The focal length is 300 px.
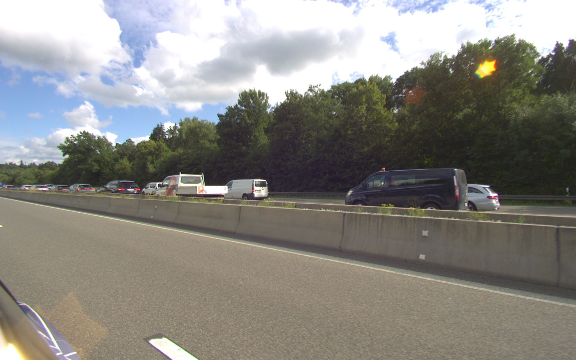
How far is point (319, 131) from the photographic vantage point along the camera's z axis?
144 ft

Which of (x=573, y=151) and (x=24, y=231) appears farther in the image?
(x=573, y=151)

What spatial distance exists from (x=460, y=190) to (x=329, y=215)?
650 cm

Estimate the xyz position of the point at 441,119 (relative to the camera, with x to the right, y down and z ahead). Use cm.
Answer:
(1593, -580, 3026)

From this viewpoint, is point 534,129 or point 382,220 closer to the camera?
point 382,220

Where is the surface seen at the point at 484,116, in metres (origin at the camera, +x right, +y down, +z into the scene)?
(20.60, -6.21, 30.75)

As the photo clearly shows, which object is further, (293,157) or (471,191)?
(293,157)

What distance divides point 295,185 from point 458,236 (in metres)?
39.9

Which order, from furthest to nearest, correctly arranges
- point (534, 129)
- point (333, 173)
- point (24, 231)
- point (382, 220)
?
point (333, 173) > point (534, 129) > point (24, 231) > point (382, 220)

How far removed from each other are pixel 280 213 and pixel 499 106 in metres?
30.7

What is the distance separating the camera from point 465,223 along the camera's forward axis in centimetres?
505

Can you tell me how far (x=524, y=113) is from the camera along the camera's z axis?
1043 inches

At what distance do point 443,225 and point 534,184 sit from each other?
94.5 ft

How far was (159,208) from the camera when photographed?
39.9 feet

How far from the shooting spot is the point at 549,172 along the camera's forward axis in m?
25.1

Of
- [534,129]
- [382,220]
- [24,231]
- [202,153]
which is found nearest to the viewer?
[382,220]

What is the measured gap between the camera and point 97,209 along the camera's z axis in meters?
16.6

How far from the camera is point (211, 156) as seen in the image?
5752cm

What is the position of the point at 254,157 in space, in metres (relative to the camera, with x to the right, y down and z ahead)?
(-4.69, -3.45, 49.00)

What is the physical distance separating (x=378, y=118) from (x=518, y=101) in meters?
14.1

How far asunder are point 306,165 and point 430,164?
1575cm

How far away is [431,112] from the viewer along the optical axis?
3021 cm

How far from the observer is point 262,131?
188ft
